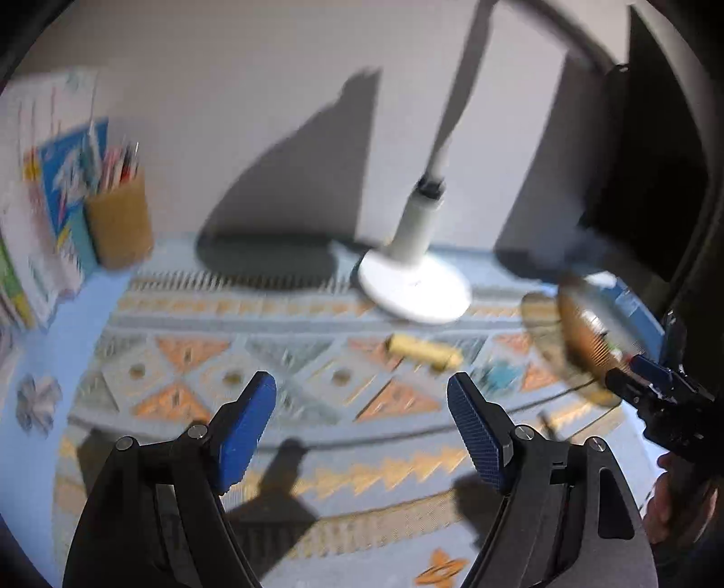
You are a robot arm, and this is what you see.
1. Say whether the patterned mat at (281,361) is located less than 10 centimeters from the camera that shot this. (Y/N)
N.
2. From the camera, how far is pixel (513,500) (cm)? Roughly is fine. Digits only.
5
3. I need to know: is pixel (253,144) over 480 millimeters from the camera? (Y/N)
N.
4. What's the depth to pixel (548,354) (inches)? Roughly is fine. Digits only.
13
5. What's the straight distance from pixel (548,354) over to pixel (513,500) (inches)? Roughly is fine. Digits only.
15
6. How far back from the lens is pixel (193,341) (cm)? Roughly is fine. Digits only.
24
